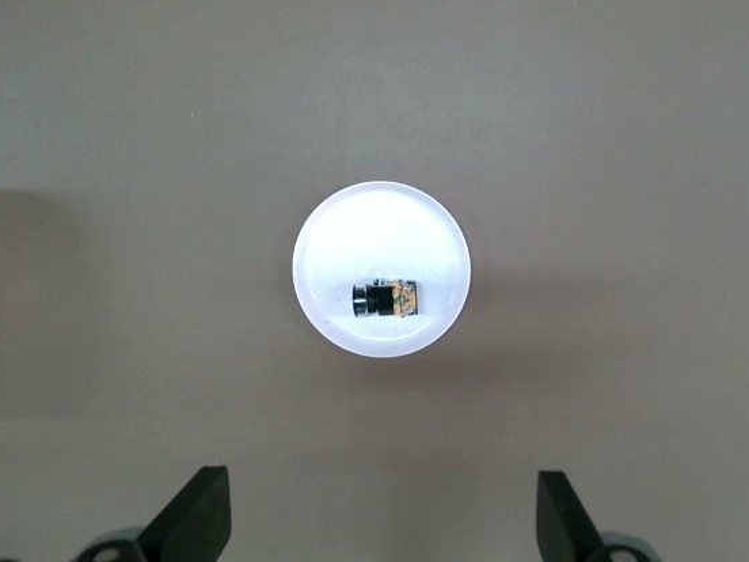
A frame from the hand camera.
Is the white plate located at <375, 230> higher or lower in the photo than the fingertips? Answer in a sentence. In the photo, the white plate located at <375, 230> appears higher than the fingertips.
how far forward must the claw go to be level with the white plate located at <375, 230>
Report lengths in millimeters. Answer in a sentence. The gripper's remaining advance to be level with the white plate located at <375, 230> is 403 mm.
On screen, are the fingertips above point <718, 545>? Yes.
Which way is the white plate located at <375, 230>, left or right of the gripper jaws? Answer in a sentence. Aligning the TCP with the white plate located at <375, 230> requires a shift to the left.
